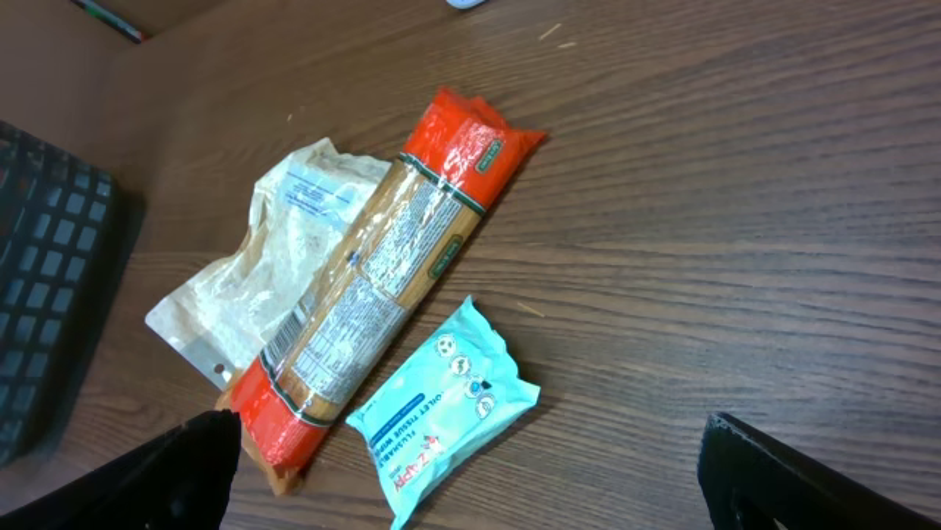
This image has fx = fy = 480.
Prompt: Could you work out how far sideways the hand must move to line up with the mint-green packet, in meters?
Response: 0.006 metres to the left.

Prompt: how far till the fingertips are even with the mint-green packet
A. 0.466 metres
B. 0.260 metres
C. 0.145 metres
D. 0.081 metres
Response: C.

